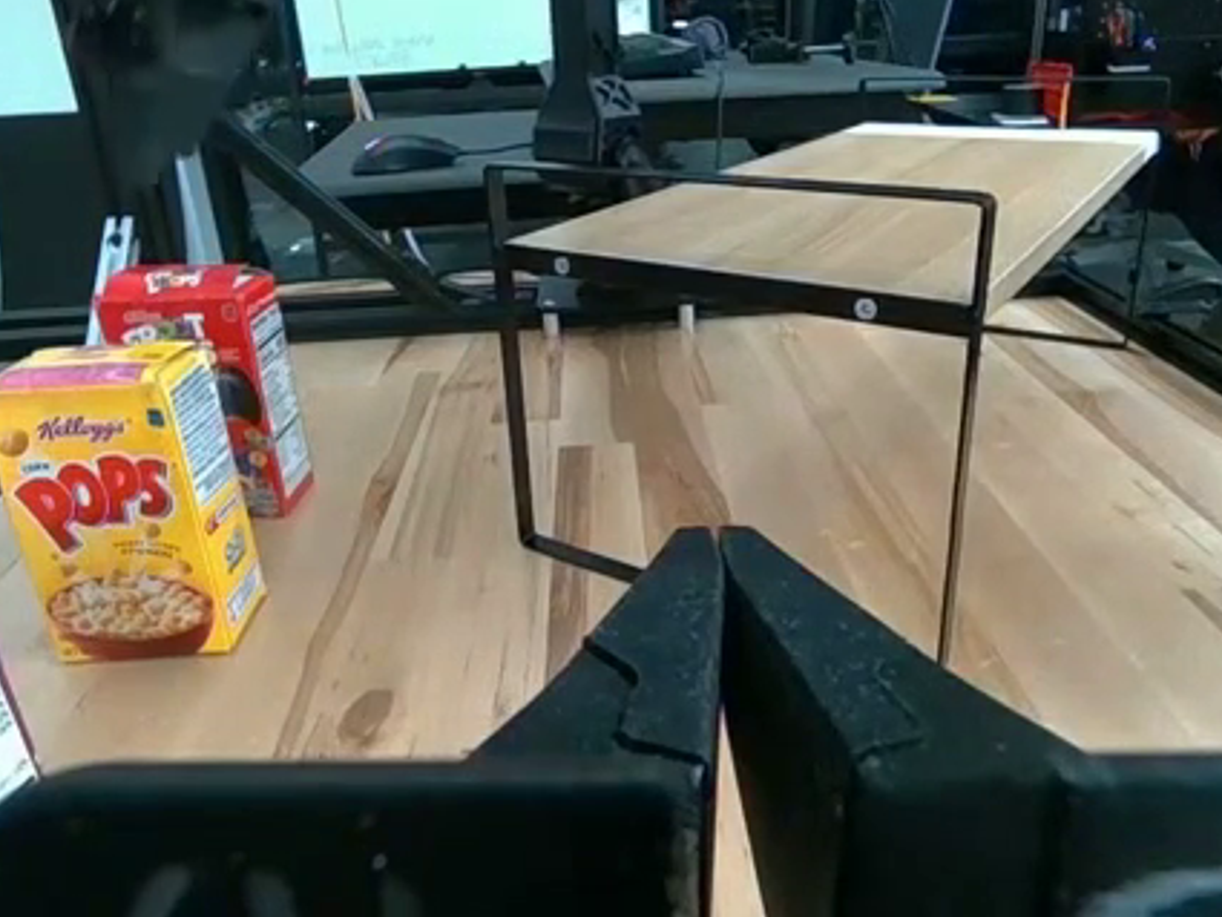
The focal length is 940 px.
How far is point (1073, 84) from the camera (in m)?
2.214
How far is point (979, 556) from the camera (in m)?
0.425
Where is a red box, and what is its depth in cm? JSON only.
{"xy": [168, 303], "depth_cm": 44.2}
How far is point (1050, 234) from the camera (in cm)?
34.6
